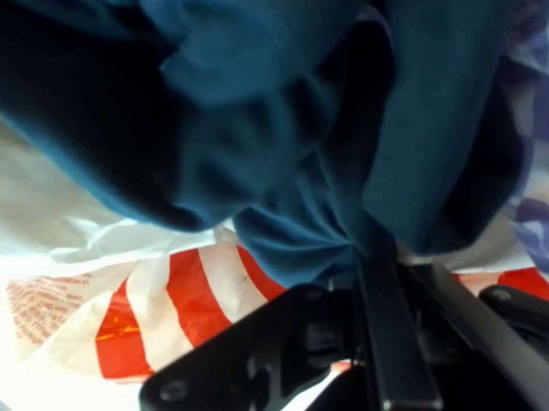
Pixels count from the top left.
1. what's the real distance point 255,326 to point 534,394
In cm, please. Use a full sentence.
Measured in 3D, the distance from point 255,326 to point 534,394 is 6.0 cm.
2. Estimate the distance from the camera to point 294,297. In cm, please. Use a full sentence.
The camera depth at point 294,297 is 11.6 cm.
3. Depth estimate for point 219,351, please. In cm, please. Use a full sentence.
Judging by eye, point 219,351 is 9.3 cm from the camera.
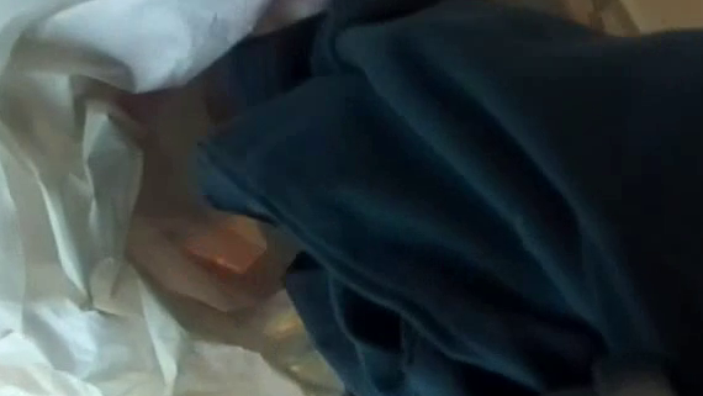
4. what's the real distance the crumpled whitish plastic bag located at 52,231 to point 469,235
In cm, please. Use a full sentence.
Measured in 3D, the distance from the crumpled whitish plastic bag located at 52,231 to point 469,235 is 19.4 cm.
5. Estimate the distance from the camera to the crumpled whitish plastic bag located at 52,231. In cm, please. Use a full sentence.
The camera depth at the crumpled whitish plastic bag located at 52,231 is 30.7 cm.
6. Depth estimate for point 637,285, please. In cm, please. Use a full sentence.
Judging by eye, point 637,285 is 12.8 cm from the camera.
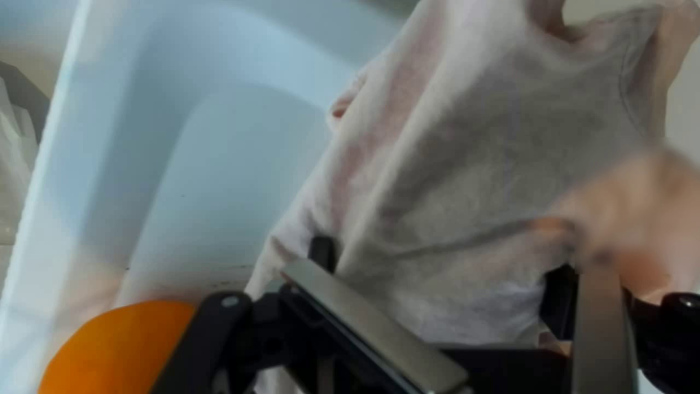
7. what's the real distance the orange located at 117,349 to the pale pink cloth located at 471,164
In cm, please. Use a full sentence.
Measured in 3D, the distance from the orange located at 117,349 to the pale pink cloth located at 471,164 is 13.8 cm.
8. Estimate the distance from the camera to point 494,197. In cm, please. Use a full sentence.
The camera depth at point 494,197 is 12.7 cm.
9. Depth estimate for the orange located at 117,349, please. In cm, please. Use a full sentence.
Judging by eye, the orange located at 117,349 is 14.2 cm from the camera.
